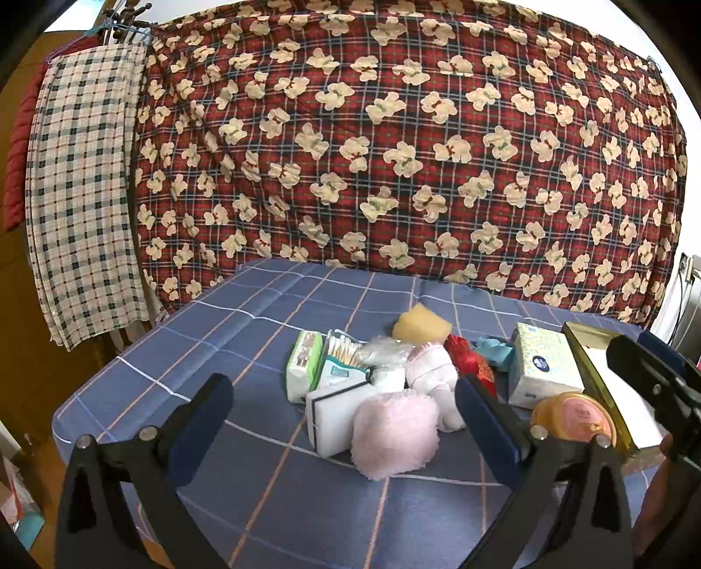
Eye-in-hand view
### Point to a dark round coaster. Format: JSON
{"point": null}

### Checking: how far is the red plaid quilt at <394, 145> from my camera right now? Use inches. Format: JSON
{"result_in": 17.9}

